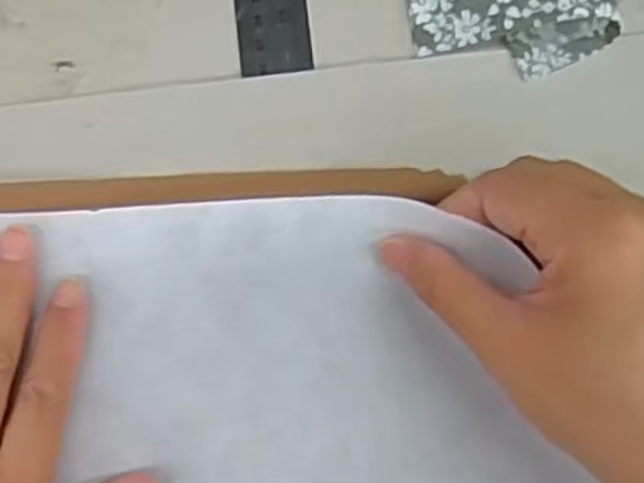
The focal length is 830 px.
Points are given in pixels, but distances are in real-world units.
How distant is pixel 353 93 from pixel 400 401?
12.0 centimetres

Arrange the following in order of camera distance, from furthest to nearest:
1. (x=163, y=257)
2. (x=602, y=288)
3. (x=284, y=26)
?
(x=284, y=26) → (x=163, y=257) → (x=602, y=288)

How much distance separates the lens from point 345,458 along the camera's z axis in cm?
30.6

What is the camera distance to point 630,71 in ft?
1.187

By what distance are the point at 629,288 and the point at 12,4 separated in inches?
9.33

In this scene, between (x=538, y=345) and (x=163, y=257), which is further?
(x=163, y=257)

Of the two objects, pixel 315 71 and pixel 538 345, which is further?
pixel 315 71

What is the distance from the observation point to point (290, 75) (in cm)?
33.1

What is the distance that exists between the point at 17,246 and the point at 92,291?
0.031m

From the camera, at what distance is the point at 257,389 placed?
0.989 ft

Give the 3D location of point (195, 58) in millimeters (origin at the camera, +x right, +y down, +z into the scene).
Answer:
(-50, -71, 324)

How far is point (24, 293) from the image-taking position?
279 mm

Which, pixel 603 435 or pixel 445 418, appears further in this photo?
pixel 445 418

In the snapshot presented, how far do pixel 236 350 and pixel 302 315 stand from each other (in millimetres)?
27

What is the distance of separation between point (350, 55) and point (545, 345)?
139 mm

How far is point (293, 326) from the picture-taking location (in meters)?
0.306

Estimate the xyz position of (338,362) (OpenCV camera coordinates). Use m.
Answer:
(0.005, 0.044, 0.309)

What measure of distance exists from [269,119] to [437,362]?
11.2cm

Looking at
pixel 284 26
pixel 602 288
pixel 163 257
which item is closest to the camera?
pixel 602 288

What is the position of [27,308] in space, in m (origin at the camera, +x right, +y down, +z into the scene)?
(-0.102, 0.023, 0.278)

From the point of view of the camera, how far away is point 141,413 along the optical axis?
290 millimetres

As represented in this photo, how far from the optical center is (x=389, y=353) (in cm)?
31.3

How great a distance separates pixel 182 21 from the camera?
325 mm
